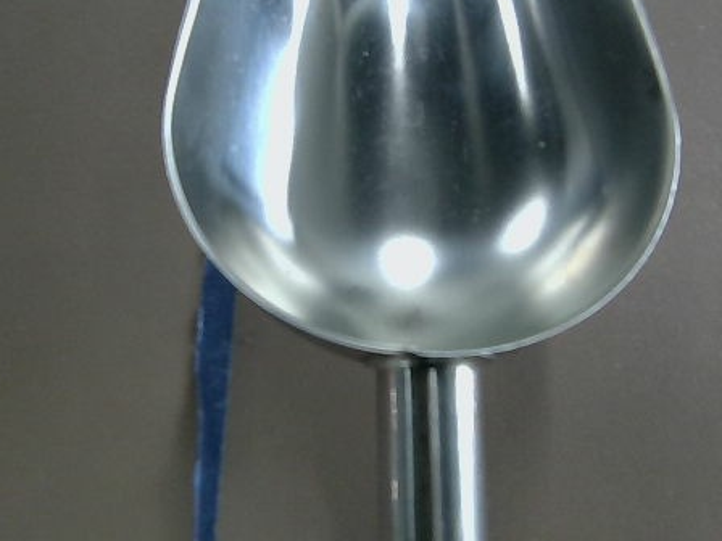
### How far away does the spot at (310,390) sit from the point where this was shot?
21 cm

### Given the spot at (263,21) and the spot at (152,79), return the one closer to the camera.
the spot at (263,21)

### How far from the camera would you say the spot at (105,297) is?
21 cm

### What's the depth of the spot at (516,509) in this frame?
20 cm

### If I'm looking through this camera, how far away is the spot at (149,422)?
21 cm

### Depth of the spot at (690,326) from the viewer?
21 cm

